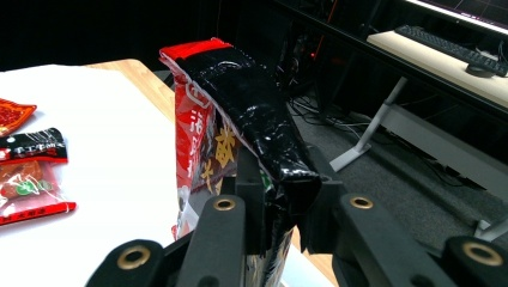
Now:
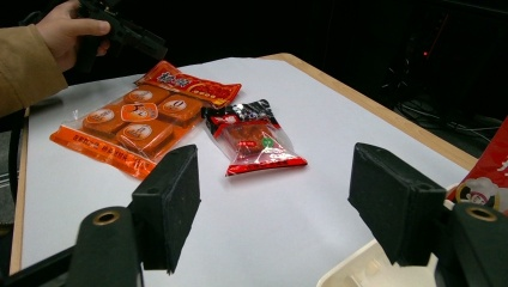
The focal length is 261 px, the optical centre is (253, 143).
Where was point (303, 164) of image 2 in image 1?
[68, 210]
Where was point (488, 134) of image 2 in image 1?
[358, 129]
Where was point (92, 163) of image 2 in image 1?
out of view
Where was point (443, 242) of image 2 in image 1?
on the gripper
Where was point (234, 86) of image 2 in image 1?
[28, 108]
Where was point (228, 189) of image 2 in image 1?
out of view
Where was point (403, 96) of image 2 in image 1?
[294, 93]
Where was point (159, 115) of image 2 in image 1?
out of view
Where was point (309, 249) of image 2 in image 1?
out of view
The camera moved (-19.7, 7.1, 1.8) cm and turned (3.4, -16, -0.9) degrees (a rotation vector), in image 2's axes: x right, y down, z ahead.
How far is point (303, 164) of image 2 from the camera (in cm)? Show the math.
Match in image 1: (68, 210)
Lens distortion: small
With the camera's turn undone = (68, 210) rotated by (-3.4, 16, 0.9) degrees = (159, 214)
Shift in x = 159 - 303 = -144 px
Pixels from centre = 159 - 253 = -94 px
Depth = (focal length · move right - pixels from centre · move ahead) / shift = (261 · (-19.7) - (-94) · 1.8) / (-144) = (-5141.7 - (-169.2)) / (-144) = -4972.5 / (-144) = 34.5 cm
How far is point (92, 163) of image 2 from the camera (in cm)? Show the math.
Match in image 1: out of view, so can't triangulate
Depth by eye ≈ 33.2 cm
